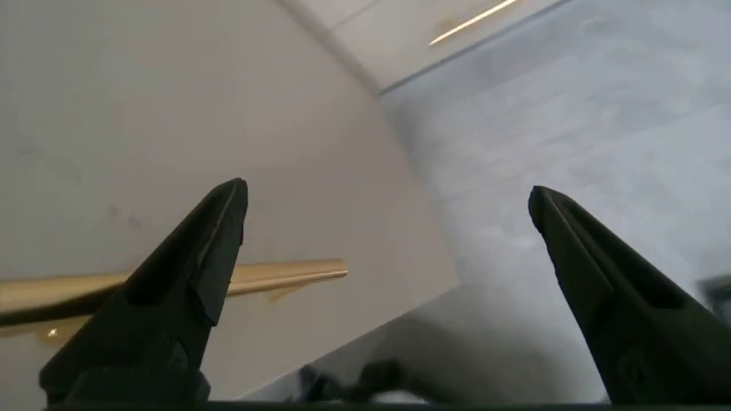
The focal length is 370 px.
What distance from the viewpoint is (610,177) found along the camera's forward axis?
66.9 cm

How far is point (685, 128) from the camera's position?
25.26 inches

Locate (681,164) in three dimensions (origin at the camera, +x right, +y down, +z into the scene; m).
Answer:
(0.533, -0.070, 0.629)

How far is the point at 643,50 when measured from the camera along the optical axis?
683mm

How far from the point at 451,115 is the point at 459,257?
0.982ft

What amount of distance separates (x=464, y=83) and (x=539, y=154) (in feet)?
0.721

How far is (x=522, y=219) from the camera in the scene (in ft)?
2.359

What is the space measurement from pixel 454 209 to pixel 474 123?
18.4 centimetres

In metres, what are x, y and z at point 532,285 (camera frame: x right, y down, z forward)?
(0.313, 0.147, 0.697)

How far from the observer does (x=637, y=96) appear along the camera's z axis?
2.225 ft

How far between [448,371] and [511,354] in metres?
0.127

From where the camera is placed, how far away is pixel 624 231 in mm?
648

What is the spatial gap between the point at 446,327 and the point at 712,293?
42.8 cm

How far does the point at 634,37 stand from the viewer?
692 millimetres

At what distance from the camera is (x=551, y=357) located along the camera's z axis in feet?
2.206

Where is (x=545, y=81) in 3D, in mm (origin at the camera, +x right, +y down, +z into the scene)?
(358, -246, 739)

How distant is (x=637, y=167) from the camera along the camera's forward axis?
65.4 centimetres

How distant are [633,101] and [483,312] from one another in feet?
1.560
